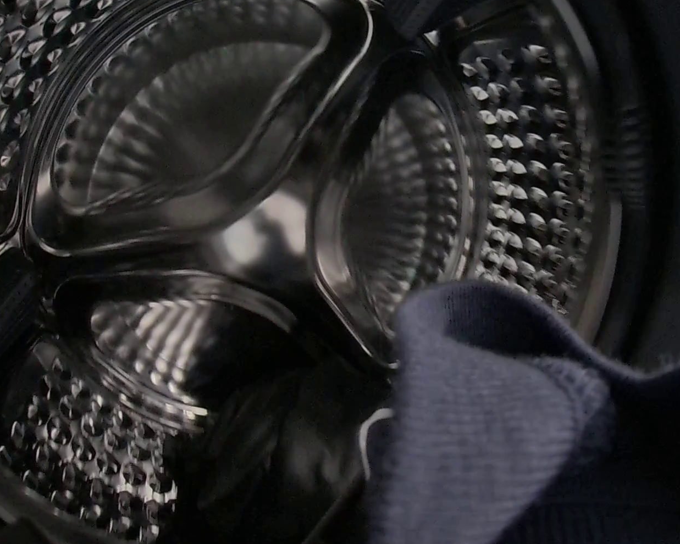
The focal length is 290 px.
Range to the surface at (415, 151) in millimeters? A rough figure will do. Don't use digits.
three hundred one millimetres

how far away is the surface at (306, 193) from the camera in this shot
(in millimeters) A rough figure will do. Don't use digits.
two hundred fifty-five millimetres

Find the real distance, not the image one, between the surface at (298, 433) and the surface at (415, 151). (in millimeters) A rough figure will do. Don't use digits.
two hundred ninety-five millimetres

How far into the scene is the surface at (391, 222), counting from the camera in millimeters? A rough figure will do. Don't use digits.
three hundred twenty-two millimetres

Which is nearer to us in this shot, the surface at (443, 261) or the surface at (298, 433)?
the surface at (298, 433)

From the camera, how far is the surface at (352, 327) in millimeters? A rough figure will do. Don't use digits.
three hundred twenty-one millimetres

